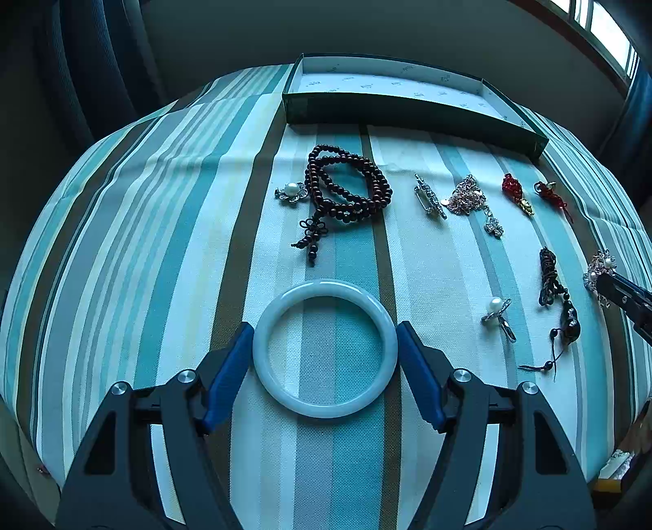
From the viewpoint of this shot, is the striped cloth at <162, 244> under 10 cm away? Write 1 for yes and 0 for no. 0
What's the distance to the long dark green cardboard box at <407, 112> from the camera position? 20.2 cm
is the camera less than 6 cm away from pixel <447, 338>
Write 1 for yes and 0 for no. 0
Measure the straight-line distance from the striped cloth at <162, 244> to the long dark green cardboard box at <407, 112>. 24.1 cm
